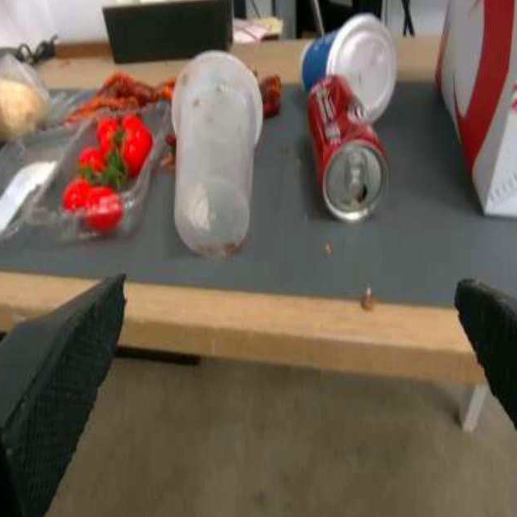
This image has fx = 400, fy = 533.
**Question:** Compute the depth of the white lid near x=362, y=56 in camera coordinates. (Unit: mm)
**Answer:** 441 mm.

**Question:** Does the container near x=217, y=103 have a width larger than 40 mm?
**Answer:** Yep.

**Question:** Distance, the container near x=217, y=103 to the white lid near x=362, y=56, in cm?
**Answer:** 19.5 cm.

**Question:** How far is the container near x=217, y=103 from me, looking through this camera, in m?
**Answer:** 0.341 m.

